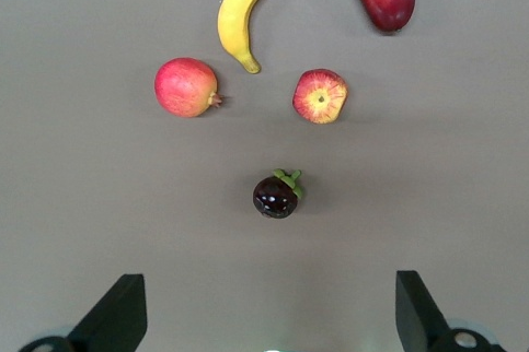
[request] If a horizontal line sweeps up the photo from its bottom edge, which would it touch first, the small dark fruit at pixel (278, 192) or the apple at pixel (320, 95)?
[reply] the small dark fruit
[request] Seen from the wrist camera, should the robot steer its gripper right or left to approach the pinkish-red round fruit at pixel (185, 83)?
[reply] left
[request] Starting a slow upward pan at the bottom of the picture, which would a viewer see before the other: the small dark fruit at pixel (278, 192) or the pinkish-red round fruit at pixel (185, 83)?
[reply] the small dark fruit
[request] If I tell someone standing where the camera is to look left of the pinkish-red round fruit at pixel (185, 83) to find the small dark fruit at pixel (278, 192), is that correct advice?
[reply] no
